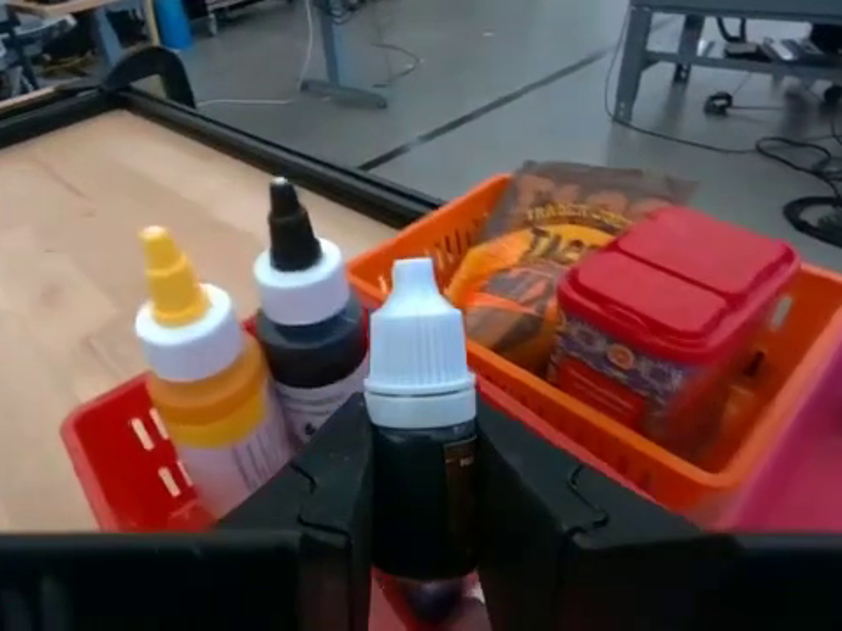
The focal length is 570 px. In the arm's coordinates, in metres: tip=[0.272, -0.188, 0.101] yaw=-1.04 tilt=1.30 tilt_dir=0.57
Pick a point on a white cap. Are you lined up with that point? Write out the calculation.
White cap: at (420, 412)
Going straight down, the gripper lands at: (411, 413)
Offset right in the image ≈ 0.002 m
Offset up in the image ≈ -0.015 m
Image right, in the arm's axes = (cos(yaw), sin(yaw)) = (cos(-1.04), sin(-1.04)) = (0.506, -0.862)
Image up, in the arm's axes = (-sin(yaw), cos(yaw)) = (0.862, 0.506)
Move = offset right · image right + offset up · image up = 0.002 · (0.506, -0.862) + (-0.015) · (0.862, 0.506) = (-0.012, -0.009) m
Goal = tip + move = (0.272, -0.188) + (-0.012, -0.009) = (0.260, -0.197) m
Length of the move = √((-0.012)² + (-0.009)²) = 0.015 m
Lined up (within 0.02 m)? 0.015 < 0.02, so yes
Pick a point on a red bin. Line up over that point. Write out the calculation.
Red bin: at (113, 449)
Going straight down, the gripper lands at: (411, 413)
Offset right in the image ≈ -0.101 m
Offset up in the image ≈ 0.051 m (as if seen from straight overhead; perspective puts the point's pixel below the landing spot)
Image right, in the arm's axes = (cos(yaw), sin(yaw)) = (cos(-1.04), sin(-1.04)) = (0.506, -0.862)
Image up, in the arm's axes = (-sin(yaw), cos(yaw)) = (0.862, 0.506)
Move = offset right · image right + offset up · image up = -0.101 · (0.506, -0.862) + 0.051 · (0.862, 0.506) = (-0.007, 0.113) m
Goal = tip + move = (0.272, -0.188) + (-0.007, 0.113) = (0.265, -0.075) m
Length of the move = √((-0.007)² + 0.113²) = 0.113 m
Lined up already (within 0.02 m)? 0.113 ≥ 0.02, so no
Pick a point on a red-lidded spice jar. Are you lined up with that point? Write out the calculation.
Red-lidded spice jar: at (670, 316)
Going straight down, the gripper lands at: (411, 413)
Offset right in the image ≈ 0.071 m
Offset up in the image ≈ 0.044 m
Image right, in the arm's axes = (cos(yaw), sin(yaw)) = (cos(-1.04), sin(-1.04)) = (0.506, -0.862)
Image up, in the arm's axes = (-sin(yaw), cos(yaw)) = (0.862, 0.506)
Move = offset right · image right + offset up · image up = 0.071 · (0.506, -0.862) + 0.044 · (0.862, 0.506) = (0.074, -0.039) m
Goal = tip + move = (0.272, -0.188) + (0.074, -0.039) = (0.346, -0.227) m
Length of the move = √(0.074² + (-0.039)²) = 0.084 m
Lined up (within 0.02 m)? 0.084 ≥ 0.02, so no
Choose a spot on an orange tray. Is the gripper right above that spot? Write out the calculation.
Orange tray: at (784, 342)
Going straight down, the gripper lands at: (411, 413)
Offset right in the image ≈ 0.142 m
Offset up in the image ≈ 0.088 m
Image right, in the arm's axes = (cos(yaw), sin(yaw)) = (cos(-1.04), sin(-1.04)) = (0.506, -0.862)
Image up, in the arm's axes = (-sin(yaw), cos(yaw)) = (0.862, 0.506)
Move = offset right · image right + offset up · image up = 0.142 · (0.506, -0.862) + 0.088 · (0.862, 0.506) = (0.148, -0.078) m
Goal = tip + move = (0.272, -0.188) + (0.148, -0.078) = (0.420, -0.266) m
Length of the move = √(0.148² + (-0.078)²) = 0.167 m
Lined up (within 0.02 m)? 0.167 ≥ 0.02, so no
